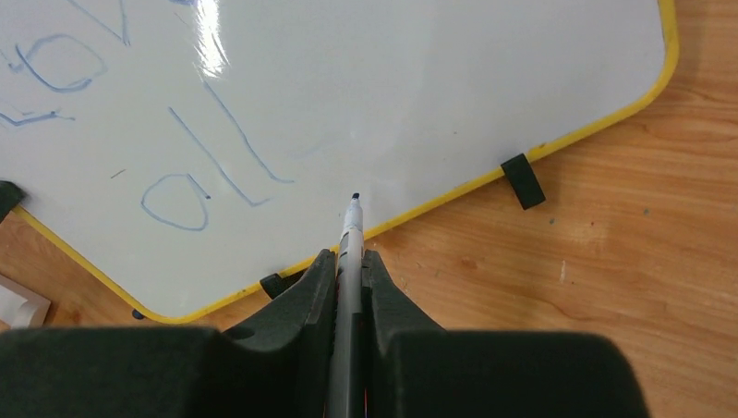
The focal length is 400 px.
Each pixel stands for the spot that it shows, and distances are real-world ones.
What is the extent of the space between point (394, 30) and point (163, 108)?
0.120 m

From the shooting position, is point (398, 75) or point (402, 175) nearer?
point (398, 75)

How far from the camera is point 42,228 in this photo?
23.3cm

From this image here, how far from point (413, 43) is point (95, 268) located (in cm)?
23.6

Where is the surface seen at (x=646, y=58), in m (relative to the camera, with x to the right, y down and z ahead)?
(0.128, -0.069, 0.182)

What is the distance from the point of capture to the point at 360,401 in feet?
0.284

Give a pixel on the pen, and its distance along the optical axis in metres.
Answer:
[351,232], 0.161 metres

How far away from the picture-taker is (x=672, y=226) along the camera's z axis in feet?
0.658

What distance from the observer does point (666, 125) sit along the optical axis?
8.43 inches

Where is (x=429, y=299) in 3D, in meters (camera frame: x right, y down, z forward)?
(0.037, 0.055, 0.241)

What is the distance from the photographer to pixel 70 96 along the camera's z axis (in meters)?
0.193

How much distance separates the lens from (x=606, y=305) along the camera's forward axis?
203mm

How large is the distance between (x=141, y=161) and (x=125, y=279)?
9.1cm

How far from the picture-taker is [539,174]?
234 mm

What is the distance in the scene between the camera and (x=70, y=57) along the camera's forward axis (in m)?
0.184

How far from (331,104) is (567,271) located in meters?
0.154

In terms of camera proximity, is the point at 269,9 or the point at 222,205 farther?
the point at 222,205

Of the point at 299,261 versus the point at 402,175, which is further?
the point at 299,261
